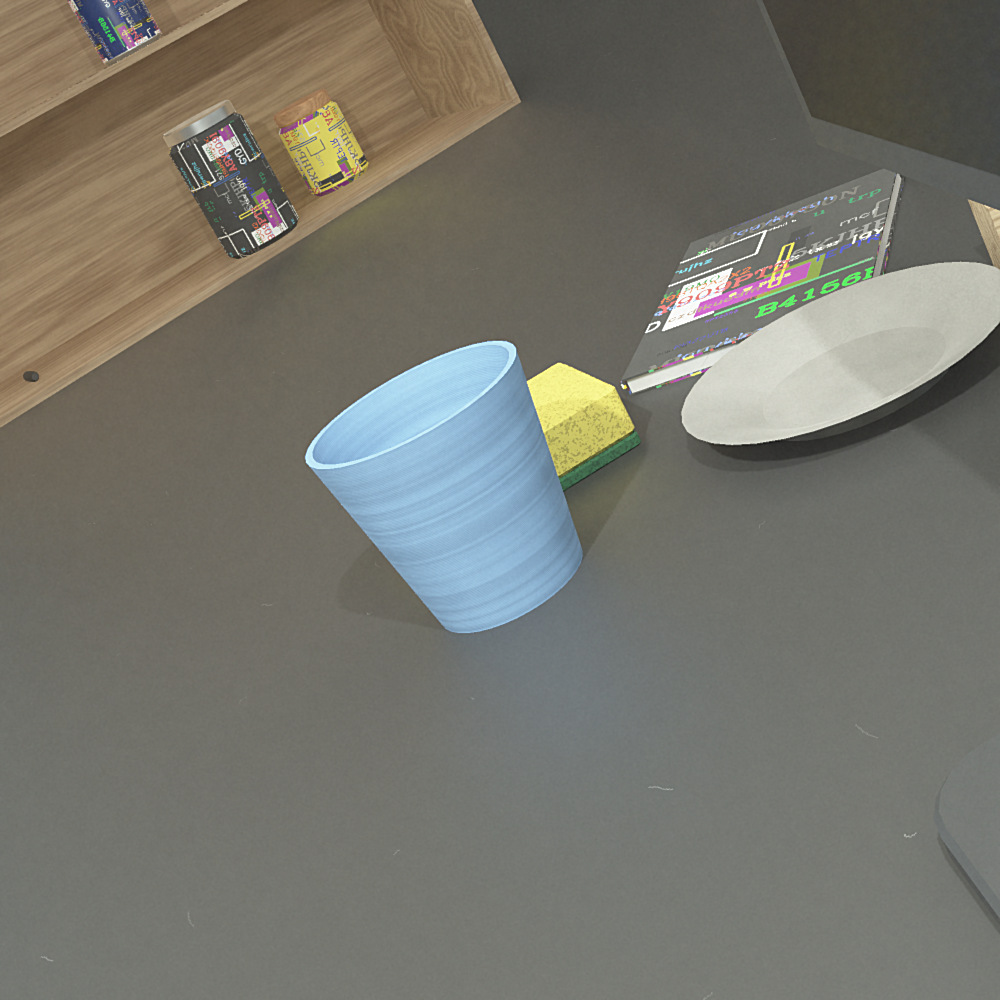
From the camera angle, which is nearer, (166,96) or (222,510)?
(222,510)

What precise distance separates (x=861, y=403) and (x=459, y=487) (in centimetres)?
16.4

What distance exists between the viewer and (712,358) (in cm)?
73.9

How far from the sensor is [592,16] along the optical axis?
83.58 inches

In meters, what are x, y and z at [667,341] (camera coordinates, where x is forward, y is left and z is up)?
(0.773, -0.082, 0.078)

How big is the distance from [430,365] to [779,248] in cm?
25.7

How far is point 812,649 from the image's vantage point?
486 millimetres

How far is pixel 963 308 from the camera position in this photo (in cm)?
63.3

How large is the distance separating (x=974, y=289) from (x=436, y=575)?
0.808 ft

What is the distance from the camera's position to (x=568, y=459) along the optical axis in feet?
2.267

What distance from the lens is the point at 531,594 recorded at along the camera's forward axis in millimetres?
603

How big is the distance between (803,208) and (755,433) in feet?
0.927

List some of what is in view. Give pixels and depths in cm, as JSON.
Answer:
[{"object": "cup", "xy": [456, 486], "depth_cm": 57.5}]

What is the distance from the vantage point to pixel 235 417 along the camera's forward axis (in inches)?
43.52

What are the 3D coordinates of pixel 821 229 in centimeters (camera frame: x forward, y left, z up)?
(81.2, -16.5, 13.9)

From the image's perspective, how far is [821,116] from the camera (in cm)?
47.9

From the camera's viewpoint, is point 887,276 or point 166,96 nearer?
point 887,276

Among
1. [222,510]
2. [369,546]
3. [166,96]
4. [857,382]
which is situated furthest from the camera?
[166,96]
